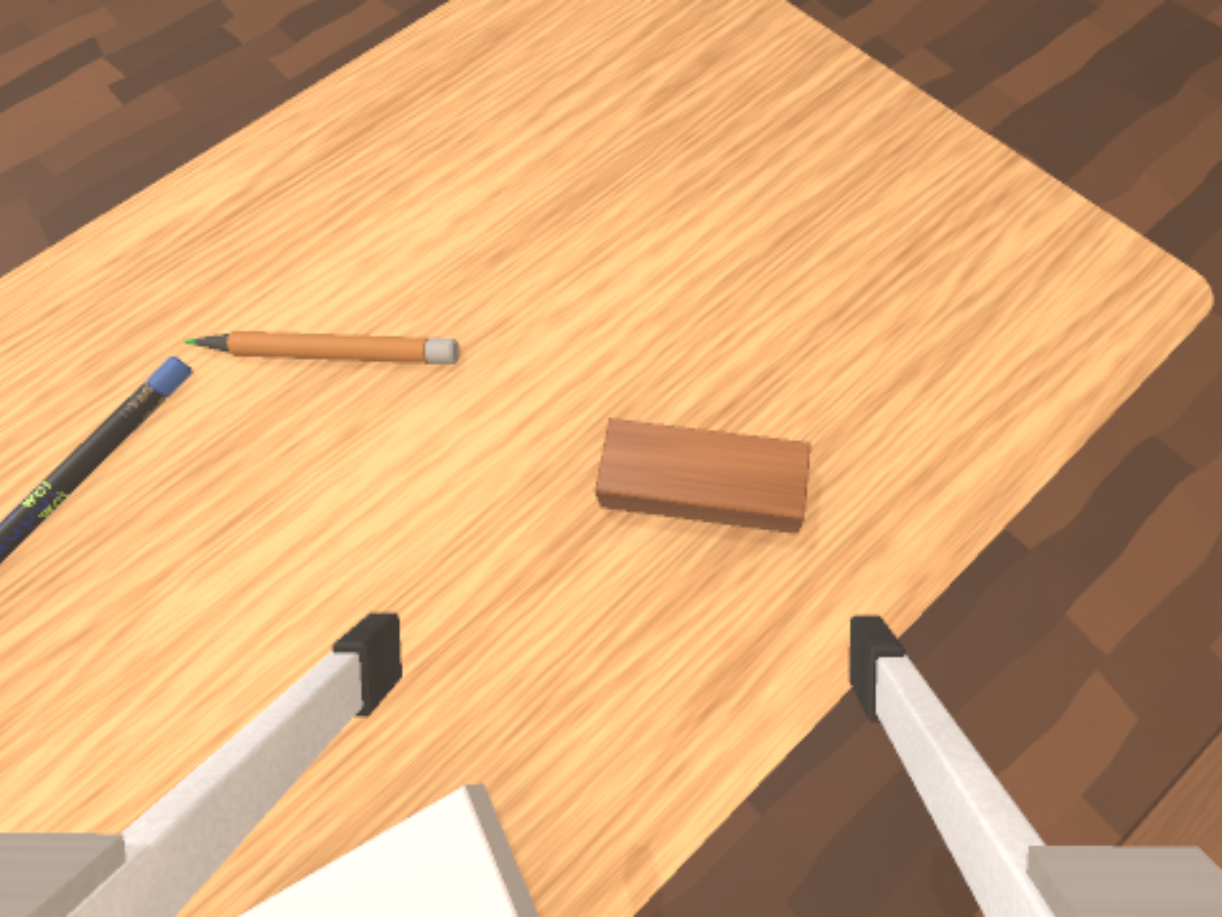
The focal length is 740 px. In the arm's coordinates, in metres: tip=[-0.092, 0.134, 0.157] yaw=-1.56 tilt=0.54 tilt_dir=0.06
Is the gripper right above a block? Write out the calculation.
Block: at (703, 475)
Where the gripper would land: (659, 700)
Error right in the picture: about 0.015 m
Error up in the picture: about 0.071 m
Picture right, in the arm's axes = (cos(yaw), sin(yaw)) = (cos(-1.56), sin(-1.56)) = (0.011, -1.000)
Picture up, in the arm's axes = (-sin(yaw), cos(yaw)) = (1.000, 0.011)
Move = error right * picture right + error up * picture up = 0.015 * (0.011, -1.000) + 0.071 * (1.000, 0.011) = (0.071, -0.014) m
Target = tip + move = (-0.092, 0.134) + (0.071, -0.014) = (-0.021, 0.120) m
Distance to move = sqrt(0.071^2 + (-0.014)^2) = 0.072 m
Lined up (within 0.02 m)? 0.072 >= 0.02, so no
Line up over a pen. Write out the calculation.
Pen: at (334, 347)
Where the gripper would land: (659, 700)
Error right in the picture: about -0.127 m
Error up in the picture: about 0.127 m
Picture right, in the arm's axes = (cos(yaw), sin(yaw)) = (cos(-1.56), sin(-1.56)) = (0.011, -1.000)
Picture up, in the arm's axes = (-sin(yaw), cos(yaw)) = (1.000, 0.011)
Move = error right * picture right + error up * picture up = -0.127 * (0.011, -1.000) + 0.127 * (1.000, 0.011) = (0.126, 0.128) m
Target = tip + move = (-0.092, 0.134) + (0.126, 0.128) = (0.034, 0.262) m
Distance to move = sqrt(0.126^2 + 0.128^2) = 0.180 m
Already lined up (within 0.02 m)? 0.180 >= 0.02, so no
